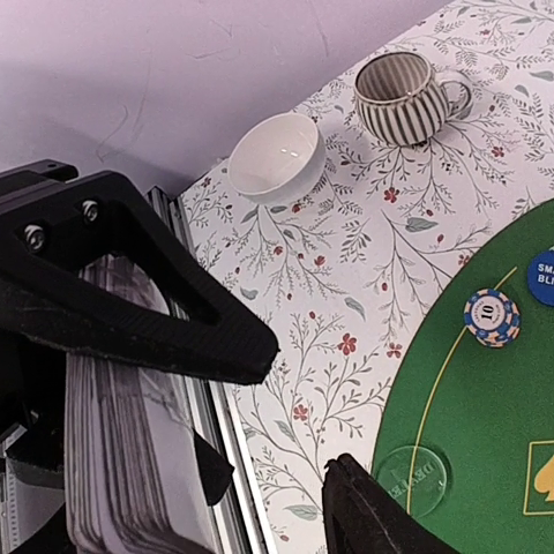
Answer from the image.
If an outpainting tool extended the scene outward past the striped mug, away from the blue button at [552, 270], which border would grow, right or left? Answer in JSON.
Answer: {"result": "left"}
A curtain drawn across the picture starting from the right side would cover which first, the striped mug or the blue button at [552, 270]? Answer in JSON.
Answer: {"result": "the blue button"}
